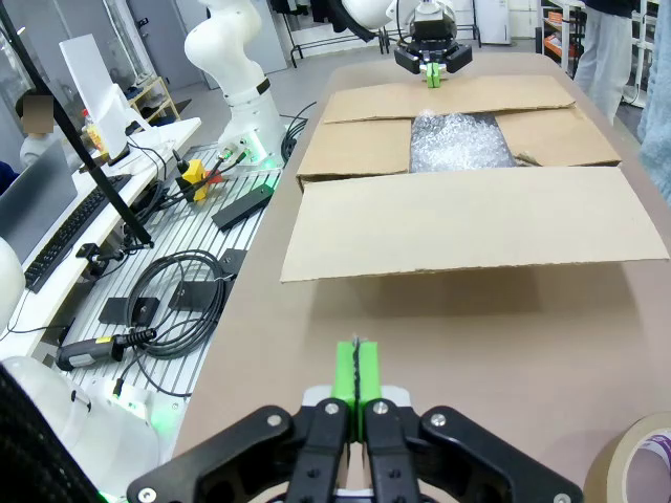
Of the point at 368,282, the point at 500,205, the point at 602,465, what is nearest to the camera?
the point at 602,465

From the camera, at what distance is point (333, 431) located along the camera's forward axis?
95mm

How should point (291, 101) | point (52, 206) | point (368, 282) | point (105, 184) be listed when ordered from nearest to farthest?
point (368, 282), point (105, 184), point (52, 206), point (291, 101)

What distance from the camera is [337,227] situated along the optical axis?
0.337 meters

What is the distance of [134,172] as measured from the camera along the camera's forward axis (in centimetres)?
99.2

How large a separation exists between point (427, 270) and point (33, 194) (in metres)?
1.104

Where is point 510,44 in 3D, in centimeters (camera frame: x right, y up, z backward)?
(187.1, 233.7, -326.2)

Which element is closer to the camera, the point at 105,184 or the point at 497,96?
the point at 497,96

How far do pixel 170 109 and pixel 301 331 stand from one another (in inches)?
145.79

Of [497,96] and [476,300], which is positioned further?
[497,96]

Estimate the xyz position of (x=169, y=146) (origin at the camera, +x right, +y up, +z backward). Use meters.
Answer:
(-0.522, 0.359, -1.052)

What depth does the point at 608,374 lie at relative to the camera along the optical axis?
0.890 ft

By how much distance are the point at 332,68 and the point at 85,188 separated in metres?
3.085

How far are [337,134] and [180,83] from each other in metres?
4.868

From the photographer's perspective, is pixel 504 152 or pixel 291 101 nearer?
pixel 504 152

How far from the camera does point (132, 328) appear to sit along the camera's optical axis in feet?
2.051

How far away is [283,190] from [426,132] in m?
0.249

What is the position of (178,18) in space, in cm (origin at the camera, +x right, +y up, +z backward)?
(-191.0, 293.7, -357.2)

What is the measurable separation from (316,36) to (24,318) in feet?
13.531

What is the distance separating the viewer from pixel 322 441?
0.091 m

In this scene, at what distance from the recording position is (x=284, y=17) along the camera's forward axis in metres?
3.538

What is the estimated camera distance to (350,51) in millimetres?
3792

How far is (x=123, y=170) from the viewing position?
1029mm
